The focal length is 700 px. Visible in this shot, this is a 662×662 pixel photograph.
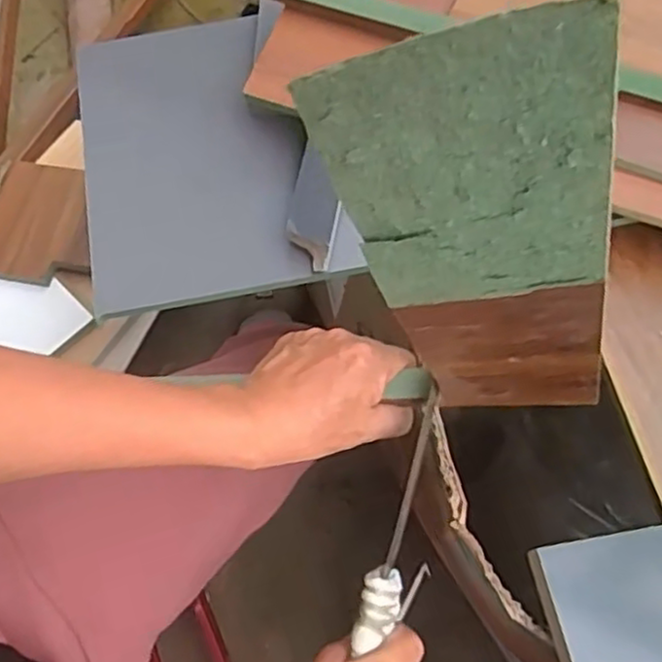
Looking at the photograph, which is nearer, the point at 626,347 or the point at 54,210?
the point at 626,347

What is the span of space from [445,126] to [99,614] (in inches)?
13.19

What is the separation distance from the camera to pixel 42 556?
373 mm

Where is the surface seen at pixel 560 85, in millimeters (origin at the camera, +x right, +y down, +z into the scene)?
(54, -58, 172)

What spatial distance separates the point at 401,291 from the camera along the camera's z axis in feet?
0.856

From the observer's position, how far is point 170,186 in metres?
0.488

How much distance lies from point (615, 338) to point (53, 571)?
35.2cm

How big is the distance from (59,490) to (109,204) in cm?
20.1

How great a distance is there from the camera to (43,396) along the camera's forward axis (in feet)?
0.990

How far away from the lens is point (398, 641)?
372 millimetres

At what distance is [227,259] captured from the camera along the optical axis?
456 millimetres

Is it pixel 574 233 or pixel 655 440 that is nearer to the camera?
pixel 574 233

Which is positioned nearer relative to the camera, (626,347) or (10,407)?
(10,407)

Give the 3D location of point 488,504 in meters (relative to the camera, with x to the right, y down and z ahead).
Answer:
(0.203, 0.225, 0.923)

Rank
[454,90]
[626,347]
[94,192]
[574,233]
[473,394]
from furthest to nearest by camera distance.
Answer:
[94,192]
[626,347]
[473,394]
[574,233]
[454,90]

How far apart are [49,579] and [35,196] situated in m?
0.664

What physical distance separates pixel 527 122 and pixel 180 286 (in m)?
0.306

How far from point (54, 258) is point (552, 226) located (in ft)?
2.501

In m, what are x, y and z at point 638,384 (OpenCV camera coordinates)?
(0.181, 0.032, 0.427)

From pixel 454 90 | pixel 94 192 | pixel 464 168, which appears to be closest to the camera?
pixel 454 90

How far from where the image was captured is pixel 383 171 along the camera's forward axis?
205mm

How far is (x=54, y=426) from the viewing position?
0.305m

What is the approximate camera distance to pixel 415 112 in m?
0.183
